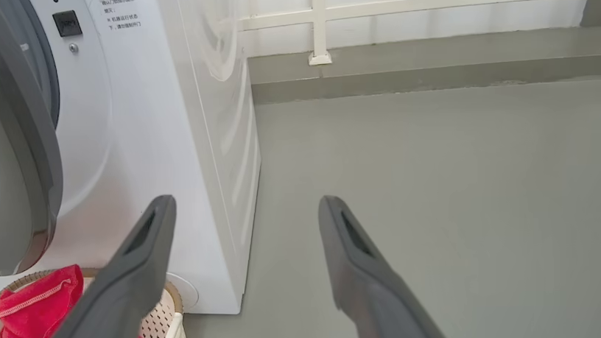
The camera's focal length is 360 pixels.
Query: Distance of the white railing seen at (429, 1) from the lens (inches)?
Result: 45.5 inches
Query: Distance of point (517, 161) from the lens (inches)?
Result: 34.8 inches
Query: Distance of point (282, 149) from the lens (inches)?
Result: 38.5 inches
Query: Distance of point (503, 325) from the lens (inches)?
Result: 22.5 inches
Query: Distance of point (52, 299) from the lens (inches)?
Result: 17.1 inches
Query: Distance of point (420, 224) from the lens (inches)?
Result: 29.2 inches
